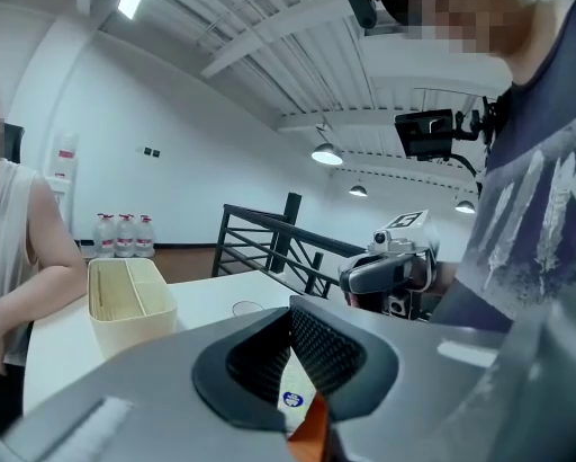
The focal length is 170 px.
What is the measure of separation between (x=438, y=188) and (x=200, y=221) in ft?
16.96

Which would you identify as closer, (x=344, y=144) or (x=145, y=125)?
(x=145, y=125)

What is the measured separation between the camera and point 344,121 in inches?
99.40

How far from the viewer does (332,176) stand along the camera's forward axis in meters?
4.48

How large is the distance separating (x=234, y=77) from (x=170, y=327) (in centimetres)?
344.4

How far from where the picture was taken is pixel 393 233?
244mm

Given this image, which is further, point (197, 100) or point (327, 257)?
point (327, 257)

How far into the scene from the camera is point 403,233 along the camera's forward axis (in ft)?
0.75

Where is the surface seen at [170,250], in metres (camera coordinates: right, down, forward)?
(-1.735, 0.315, 2.207)

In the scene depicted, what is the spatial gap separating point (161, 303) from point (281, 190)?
353.2 centimetres

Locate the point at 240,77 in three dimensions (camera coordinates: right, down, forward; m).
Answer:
(-0.793, -2.585, 2.160)

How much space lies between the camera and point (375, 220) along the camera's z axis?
3.89 metres

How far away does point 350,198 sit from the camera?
4.20m

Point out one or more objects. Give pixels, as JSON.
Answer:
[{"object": "container", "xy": [126, 299]}, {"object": "tissue pack", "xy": [293, 394]}]

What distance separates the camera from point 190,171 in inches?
86.32

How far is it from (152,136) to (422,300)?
279.4 cm

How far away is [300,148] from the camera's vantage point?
3.80m

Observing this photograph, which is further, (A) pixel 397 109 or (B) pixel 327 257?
(B) pixel 327 257
